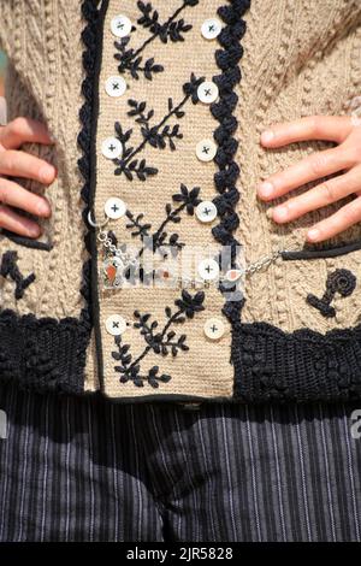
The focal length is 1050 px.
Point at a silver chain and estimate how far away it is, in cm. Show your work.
Position in the image: (184, 281)
Edges: (102, 245), (273, 261)
Size in pixels = √((273 − 102)² + (261 − 245)²) = 172 px
Physical size ≈ 13.5 cm
Depth = focal length × physical size / size in pixels = 1050 × 13.5 / 172 = 82.4 cm
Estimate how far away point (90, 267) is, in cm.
83.6
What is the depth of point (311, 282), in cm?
82.8
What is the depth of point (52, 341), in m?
0.85
